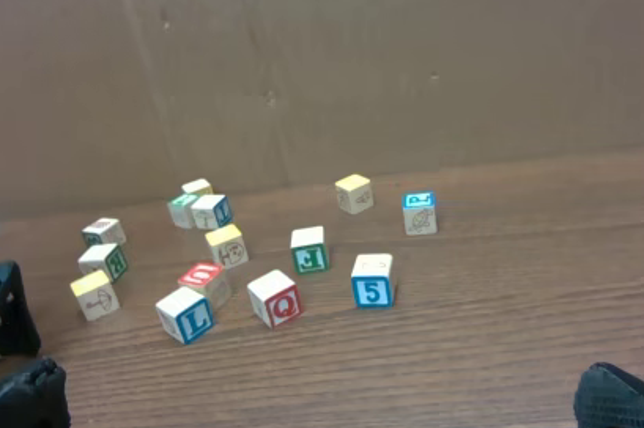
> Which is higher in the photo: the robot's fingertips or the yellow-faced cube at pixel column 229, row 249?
the yellow-faced cube at pixel column 229, row 249
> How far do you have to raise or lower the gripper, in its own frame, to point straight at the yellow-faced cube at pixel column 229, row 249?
6.9 inches down
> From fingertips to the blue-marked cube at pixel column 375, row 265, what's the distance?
12.2 inches
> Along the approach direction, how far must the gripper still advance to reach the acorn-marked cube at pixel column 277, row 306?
10.1 inches
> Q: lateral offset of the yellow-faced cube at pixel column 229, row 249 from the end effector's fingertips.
4.1 inches to the left
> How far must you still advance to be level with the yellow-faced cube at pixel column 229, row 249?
13.9 inches
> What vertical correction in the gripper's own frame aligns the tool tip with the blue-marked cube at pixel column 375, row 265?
5.6 inches down
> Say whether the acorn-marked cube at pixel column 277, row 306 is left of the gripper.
yes
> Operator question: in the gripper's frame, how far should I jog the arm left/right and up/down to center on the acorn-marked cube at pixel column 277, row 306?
1.8 inches to the left, then 6.7 inches down
